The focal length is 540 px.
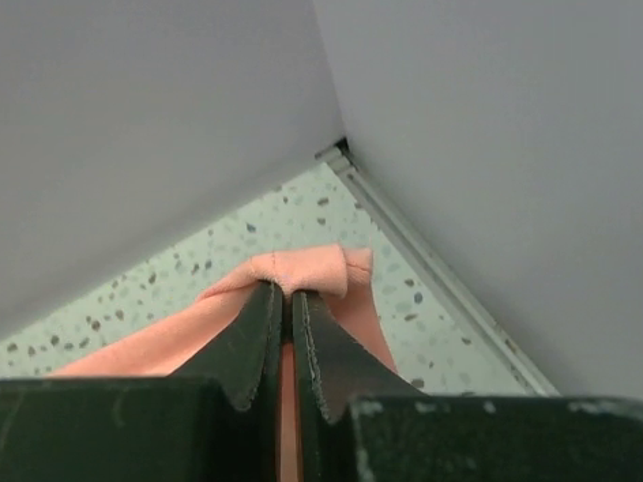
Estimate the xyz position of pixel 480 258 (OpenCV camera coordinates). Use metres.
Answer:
(0.190, 0.020, 0.656)

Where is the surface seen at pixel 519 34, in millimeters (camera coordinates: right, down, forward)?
(140, -146, 379)

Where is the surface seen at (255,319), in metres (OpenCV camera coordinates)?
(-0.013, 0.015, 0.105)

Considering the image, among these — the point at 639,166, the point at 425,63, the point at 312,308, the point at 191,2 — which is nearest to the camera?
the point at 312,308

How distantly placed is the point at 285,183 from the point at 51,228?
37.3cm

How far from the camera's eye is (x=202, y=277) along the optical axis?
32.58 inches

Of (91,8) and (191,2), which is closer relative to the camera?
(91,8)

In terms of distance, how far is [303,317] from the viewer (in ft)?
0.347

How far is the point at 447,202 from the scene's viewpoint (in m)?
0.663

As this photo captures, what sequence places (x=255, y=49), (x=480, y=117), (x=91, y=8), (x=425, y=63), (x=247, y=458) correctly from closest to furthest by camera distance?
(x=247, y=458), (x=480, y=117), (x=425, y=63), (x=91, y=8), (x=255, y=49)

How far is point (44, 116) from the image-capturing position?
2.163 feet

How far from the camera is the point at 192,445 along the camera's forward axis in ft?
0.105

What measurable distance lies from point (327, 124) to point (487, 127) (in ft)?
1.468

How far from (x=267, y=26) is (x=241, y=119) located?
0.480 feet

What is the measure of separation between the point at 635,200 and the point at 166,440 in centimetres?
40.0

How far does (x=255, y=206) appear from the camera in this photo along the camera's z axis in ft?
2.910

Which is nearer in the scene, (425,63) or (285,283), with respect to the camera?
(285,283)

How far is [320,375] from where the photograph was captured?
78 millimetres

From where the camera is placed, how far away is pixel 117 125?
71.9 cm

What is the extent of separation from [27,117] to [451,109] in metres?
0.514

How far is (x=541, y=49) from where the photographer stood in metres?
0.368

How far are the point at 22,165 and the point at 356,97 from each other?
18.49 inches

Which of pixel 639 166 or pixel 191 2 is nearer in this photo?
pixel 639 166
